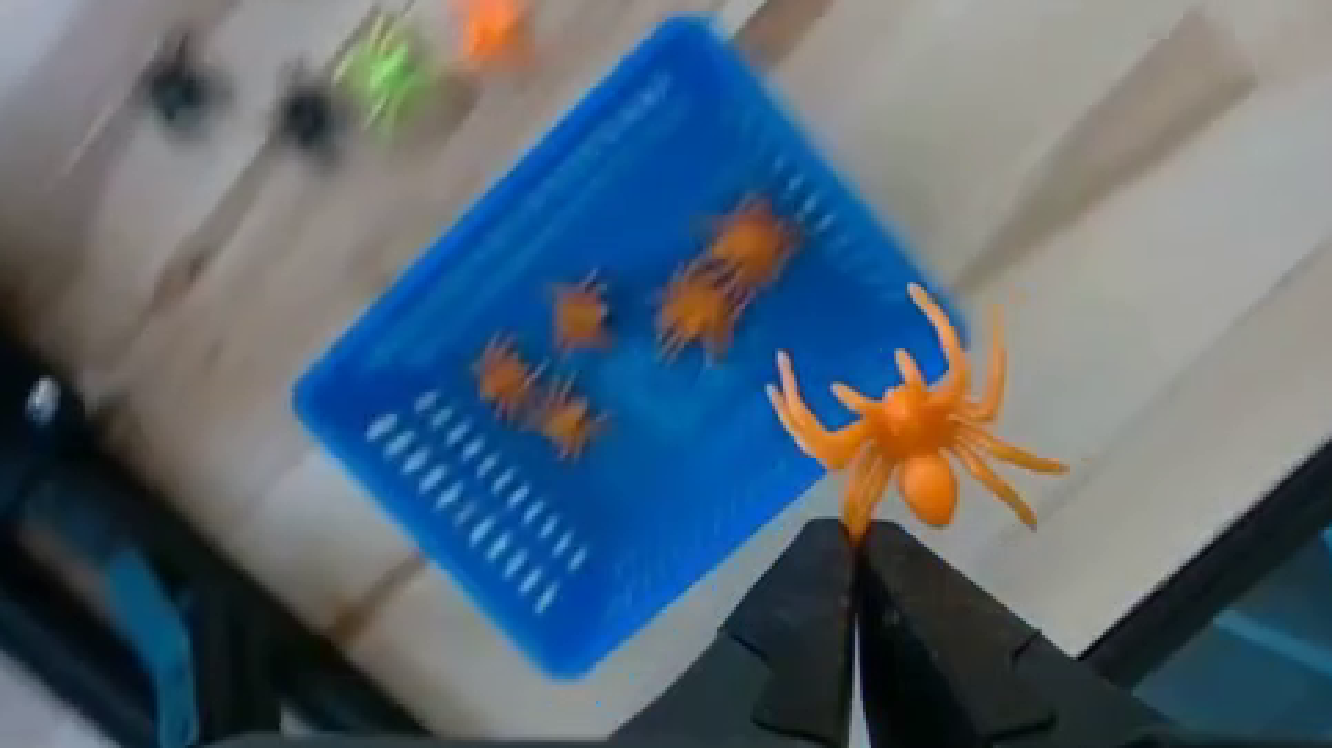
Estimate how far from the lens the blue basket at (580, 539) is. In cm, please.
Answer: I'd estimate 29.6 cm.
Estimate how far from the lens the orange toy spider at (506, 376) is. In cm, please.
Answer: I'd estimate 29.0 cm.
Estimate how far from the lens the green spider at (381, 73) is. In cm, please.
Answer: I'd estimate 27.8 cm.
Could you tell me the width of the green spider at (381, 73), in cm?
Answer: Close to 2.5 cm.
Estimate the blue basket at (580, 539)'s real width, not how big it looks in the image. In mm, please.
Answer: I'd put it at 153 mm.
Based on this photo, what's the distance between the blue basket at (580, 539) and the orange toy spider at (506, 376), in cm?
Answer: Around 5.9 cm.
